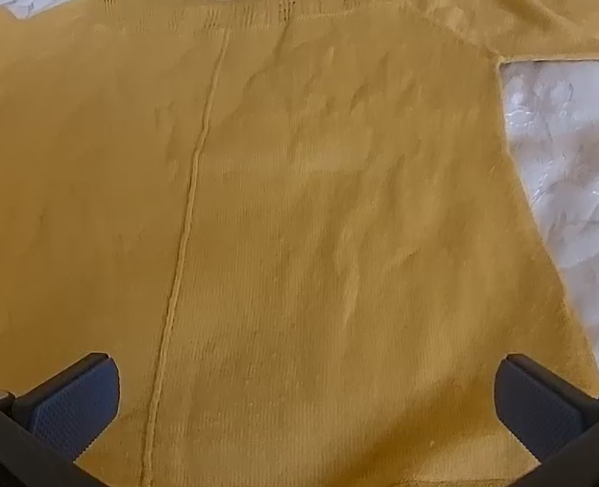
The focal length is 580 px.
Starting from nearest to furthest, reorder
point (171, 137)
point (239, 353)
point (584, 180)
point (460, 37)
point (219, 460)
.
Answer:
point (219, 460) < point (239, 353) < point (584, 180) < point (171, 137) < point (460, 37)

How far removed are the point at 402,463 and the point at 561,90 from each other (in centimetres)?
28.5

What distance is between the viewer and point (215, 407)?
0.800 ft

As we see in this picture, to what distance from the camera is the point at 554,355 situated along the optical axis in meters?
0.242

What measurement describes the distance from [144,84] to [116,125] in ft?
0.156

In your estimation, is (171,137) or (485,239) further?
(171,137)

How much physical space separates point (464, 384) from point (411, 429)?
0.031 metres

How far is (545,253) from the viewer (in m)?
0.279

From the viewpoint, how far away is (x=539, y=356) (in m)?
0.243

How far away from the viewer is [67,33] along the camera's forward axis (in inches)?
18.80

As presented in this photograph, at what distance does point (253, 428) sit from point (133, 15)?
0.401m

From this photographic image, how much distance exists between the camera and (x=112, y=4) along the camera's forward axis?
510 mm

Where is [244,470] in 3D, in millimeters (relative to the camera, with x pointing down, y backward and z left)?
(92, -224, 23)

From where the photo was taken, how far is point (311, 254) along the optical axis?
0.290 meters

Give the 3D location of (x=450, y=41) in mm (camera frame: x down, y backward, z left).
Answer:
(-154, -415, -115)

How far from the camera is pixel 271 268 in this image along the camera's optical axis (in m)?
0.288

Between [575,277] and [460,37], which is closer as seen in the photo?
[575,277]

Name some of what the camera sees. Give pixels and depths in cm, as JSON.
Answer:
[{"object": "sweater", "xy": [289, 222], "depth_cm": 30.5}]
